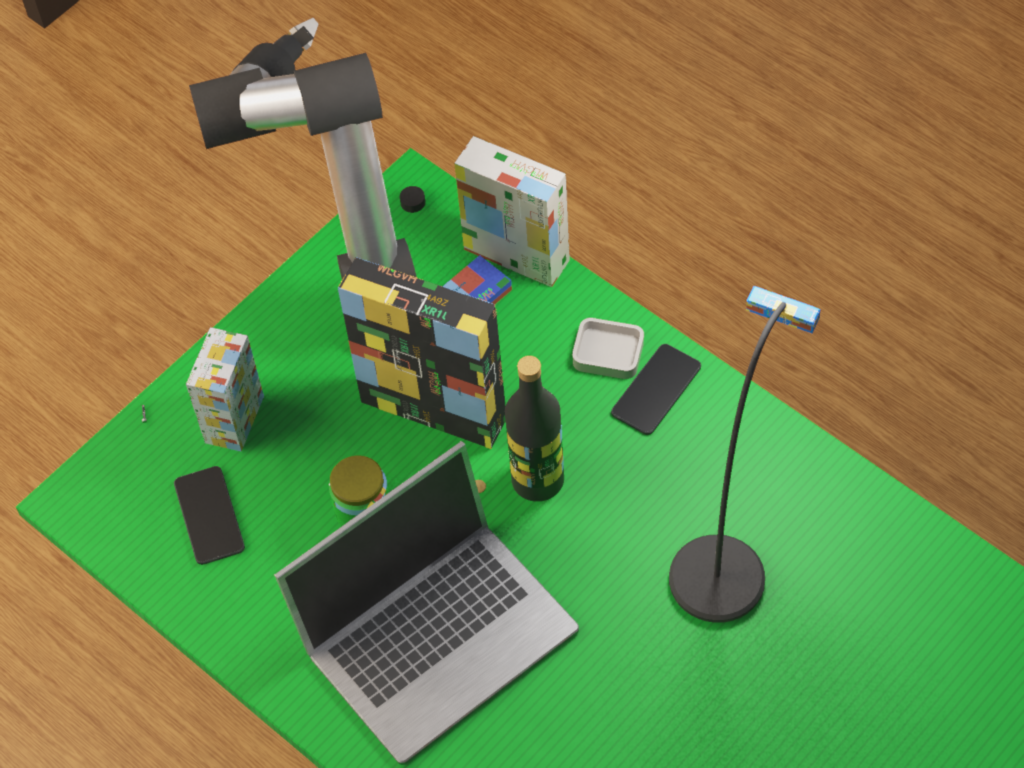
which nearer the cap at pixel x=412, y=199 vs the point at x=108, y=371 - the cap at pixel x=412, y=199
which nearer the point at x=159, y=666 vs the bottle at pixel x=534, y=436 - the bottle at pixel x=534, y=436
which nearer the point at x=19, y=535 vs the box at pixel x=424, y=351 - the box at pixel x=424, y=351
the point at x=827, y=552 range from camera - 3.12 m
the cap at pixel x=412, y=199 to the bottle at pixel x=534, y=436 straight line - 0.58 m
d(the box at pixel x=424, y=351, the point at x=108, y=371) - 1.41 m
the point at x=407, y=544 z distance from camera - 3.06 m
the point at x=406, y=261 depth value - 3.22 m
